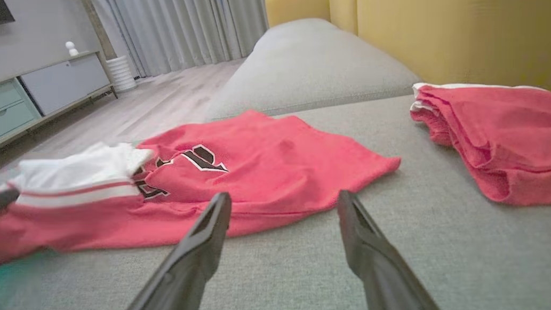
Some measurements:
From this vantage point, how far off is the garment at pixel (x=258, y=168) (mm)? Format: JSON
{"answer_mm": 255}
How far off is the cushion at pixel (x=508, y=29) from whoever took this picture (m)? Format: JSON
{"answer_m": 0.458}
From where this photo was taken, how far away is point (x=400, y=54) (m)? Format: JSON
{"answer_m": 0.798}
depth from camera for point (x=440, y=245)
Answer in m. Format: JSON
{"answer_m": 0.168}
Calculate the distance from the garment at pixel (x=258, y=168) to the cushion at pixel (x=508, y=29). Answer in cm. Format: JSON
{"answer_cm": 52.7}
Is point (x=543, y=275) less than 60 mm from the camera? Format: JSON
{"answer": false}
